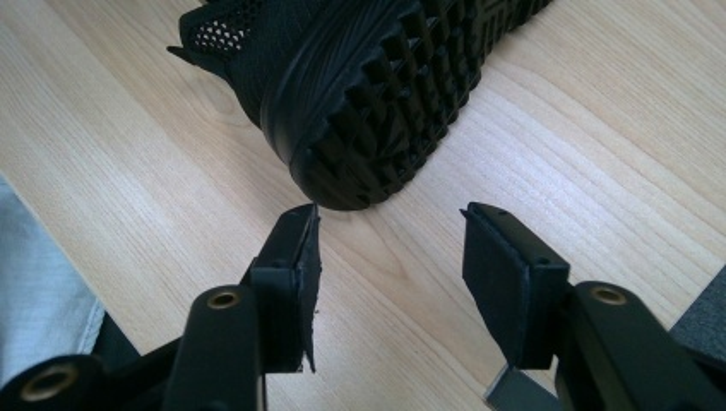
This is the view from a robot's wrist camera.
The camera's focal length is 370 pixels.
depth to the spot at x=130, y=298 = 18.5 centimeters
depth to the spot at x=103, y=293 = 18.7 centimeters
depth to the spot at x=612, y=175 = 18.4 centimeters
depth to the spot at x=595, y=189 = 18.4 centimeters
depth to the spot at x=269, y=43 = 14.2 centimeters
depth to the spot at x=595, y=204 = 18.2 centimeters
